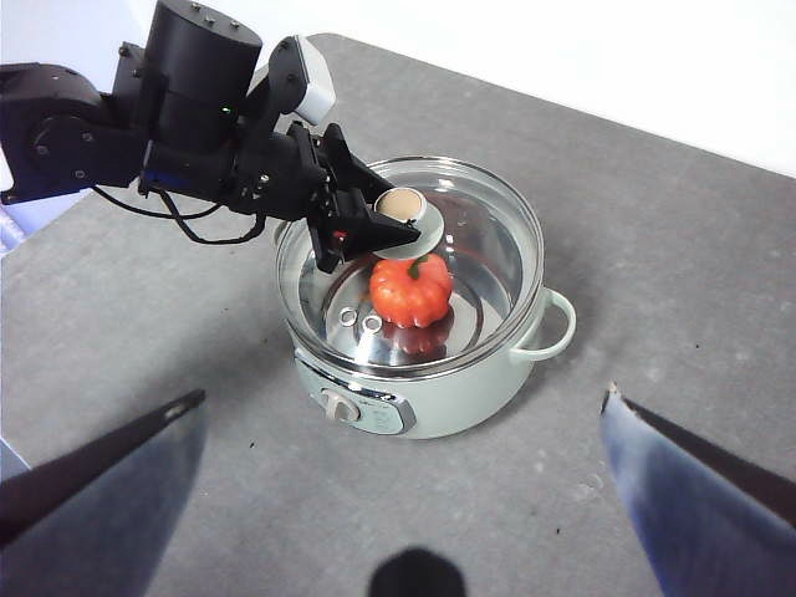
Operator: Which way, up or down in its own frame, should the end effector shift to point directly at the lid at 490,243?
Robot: down
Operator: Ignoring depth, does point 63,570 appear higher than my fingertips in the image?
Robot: No
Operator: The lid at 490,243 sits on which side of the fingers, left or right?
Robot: right
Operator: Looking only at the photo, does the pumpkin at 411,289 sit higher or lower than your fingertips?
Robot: Higher
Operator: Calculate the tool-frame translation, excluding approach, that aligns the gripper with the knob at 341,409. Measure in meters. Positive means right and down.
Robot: (-0.056, 0.191)
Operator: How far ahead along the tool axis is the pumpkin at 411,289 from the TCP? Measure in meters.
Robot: 0.369
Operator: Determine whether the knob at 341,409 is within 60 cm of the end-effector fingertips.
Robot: Yes
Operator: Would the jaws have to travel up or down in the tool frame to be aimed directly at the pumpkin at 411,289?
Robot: down
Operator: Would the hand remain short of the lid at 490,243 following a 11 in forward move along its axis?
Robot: Yes
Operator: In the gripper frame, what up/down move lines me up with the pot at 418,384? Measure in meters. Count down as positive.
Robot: 0.151
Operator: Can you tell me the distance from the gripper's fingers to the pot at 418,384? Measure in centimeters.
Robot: 30.9
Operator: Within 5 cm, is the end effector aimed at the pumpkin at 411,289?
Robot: No
